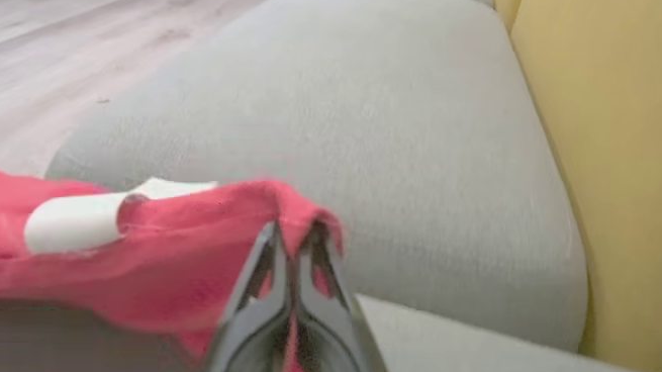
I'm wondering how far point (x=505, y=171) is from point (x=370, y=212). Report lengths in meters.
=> 0.175 m
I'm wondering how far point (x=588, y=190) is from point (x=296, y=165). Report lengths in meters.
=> 0.321 m
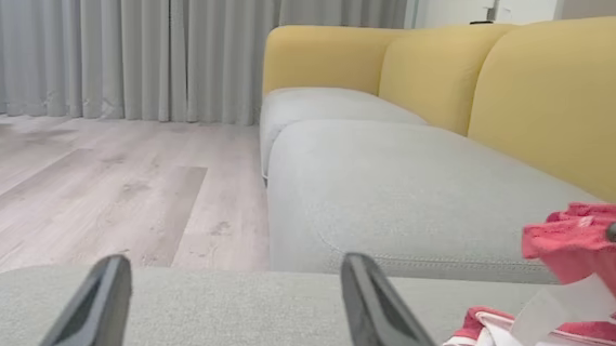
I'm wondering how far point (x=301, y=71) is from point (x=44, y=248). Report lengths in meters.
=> 1.808 m
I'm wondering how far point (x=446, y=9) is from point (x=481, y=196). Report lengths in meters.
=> 2.337 m
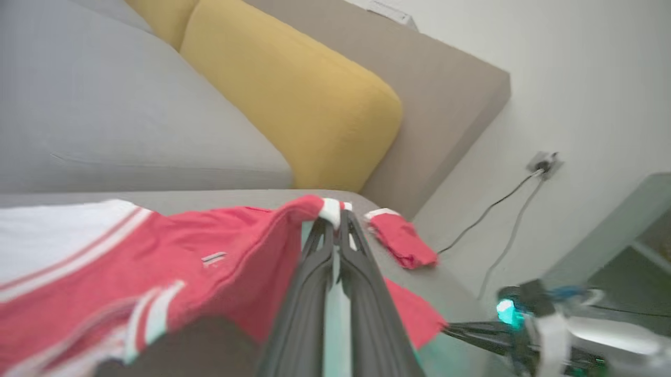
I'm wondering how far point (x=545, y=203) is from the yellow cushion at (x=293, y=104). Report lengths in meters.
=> 0.927 m
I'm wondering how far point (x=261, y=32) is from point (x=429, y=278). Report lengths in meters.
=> 0.986 m
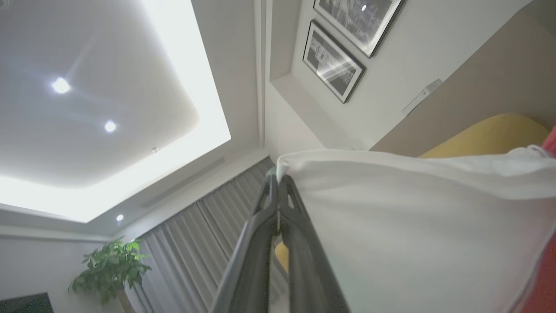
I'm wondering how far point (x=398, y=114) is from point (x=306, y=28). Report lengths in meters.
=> 1.049 m
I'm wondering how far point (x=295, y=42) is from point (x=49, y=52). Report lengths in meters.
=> 1.863 m
